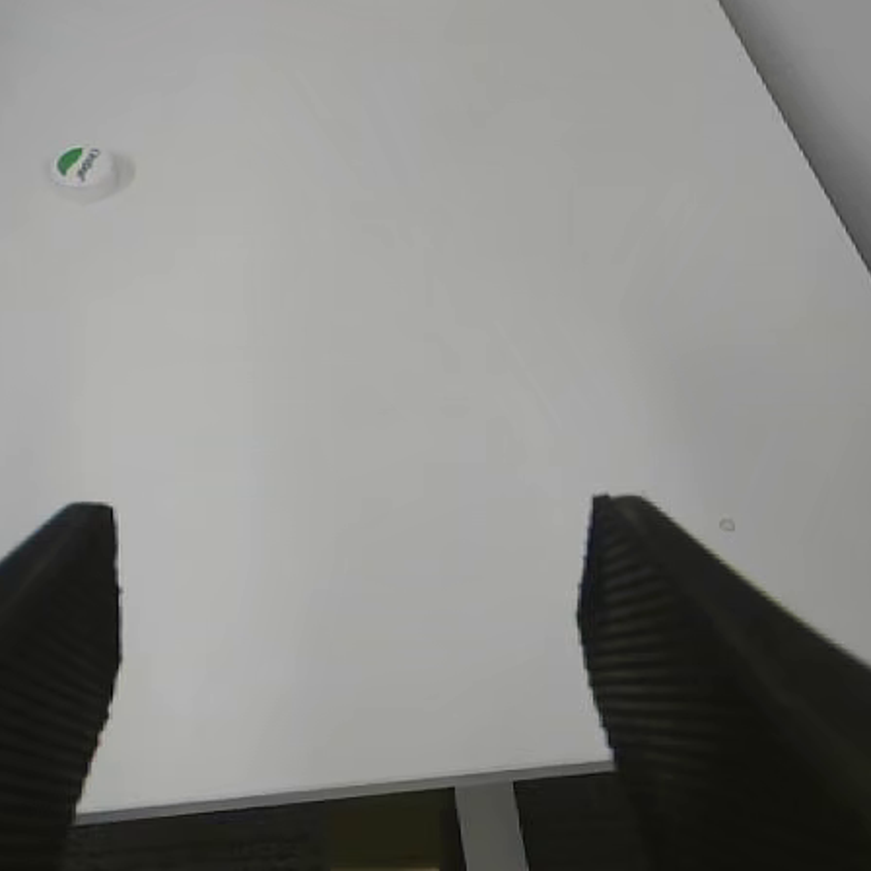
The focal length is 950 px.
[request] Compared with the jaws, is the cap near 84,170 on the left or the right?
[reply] left
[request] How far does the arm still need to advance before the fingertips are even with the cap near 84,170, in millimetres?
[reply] 340
